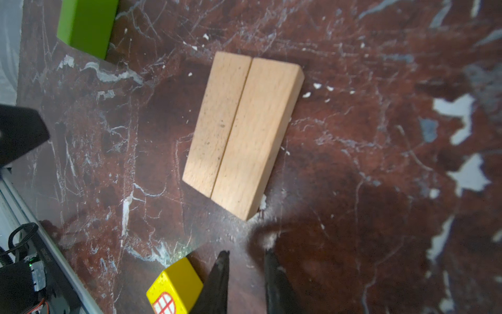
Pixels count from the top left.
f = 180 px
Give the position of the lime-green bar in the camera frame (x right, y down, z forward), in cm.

(-14.3, -12.0, 15.9)

